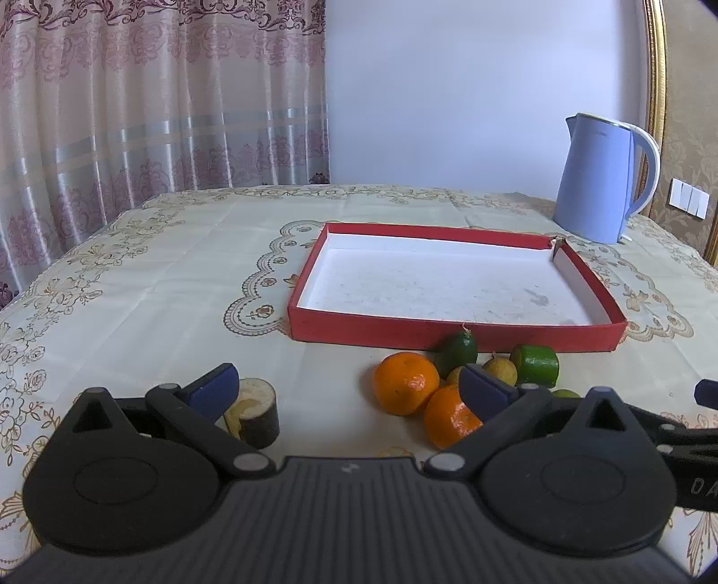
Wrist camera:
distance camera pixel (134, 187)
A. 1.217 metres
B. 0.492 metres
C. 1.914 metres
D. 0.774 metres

D

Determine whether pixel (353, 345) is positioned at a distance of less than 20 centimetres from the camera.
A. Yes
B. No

B

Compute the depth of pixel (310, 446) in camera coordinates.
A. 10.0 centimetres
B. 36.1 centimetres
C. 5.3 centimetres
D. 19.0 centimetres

D

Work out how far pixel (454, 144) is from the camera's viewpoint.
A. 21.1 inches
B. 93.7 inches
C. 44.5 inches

C

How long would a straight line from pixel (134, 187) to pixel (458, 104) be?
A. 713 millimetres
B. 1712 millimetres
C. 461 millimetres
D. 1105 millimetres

D

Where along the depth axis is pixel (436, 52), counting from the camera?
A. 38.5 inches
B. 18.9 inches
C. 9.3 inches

A

